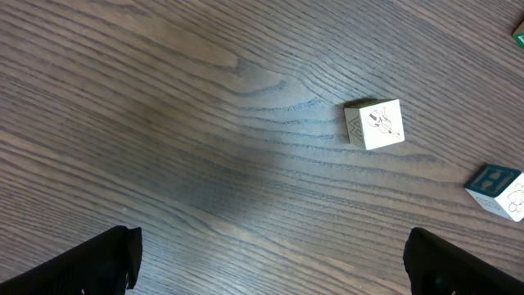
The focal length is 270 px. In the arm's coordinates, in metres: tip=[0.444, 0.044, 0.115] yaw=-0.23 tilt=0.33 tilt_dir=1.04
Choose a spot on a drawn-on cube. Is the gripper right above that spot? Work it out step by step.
Drawn-on cube: at (495, 185)
Going straight down, the gripper lands at: (246, 169)
Gap right in the image ≈ 0.203 m
Gap up in the image ≈ -0.012 m
Image right, in the arm's axes = (cos(yaw), sin(yaw)) = (cos(-0.23), sin(-0.23)) = (0.974, -0.228)
Image up, in the arm's axes = (-sin(yaw), cos(yaw)) = (0.228, 0.974)
Move = gap right * image right + gap up * image up = 0.203 * (0.974, -0.228) + (-0.012) * (0.228, 0.974) = (0.195, -0.058) m
New position = tip + move = (0.444, 0.044) + (0.195, -0.058) = (0.639, -0.014) m
Distance to move = sqrt(0.195^2 + (-0.058)^2) = 0.203 m
Lined up (within 0.02 m)? 0.203 >= 0.02, so no
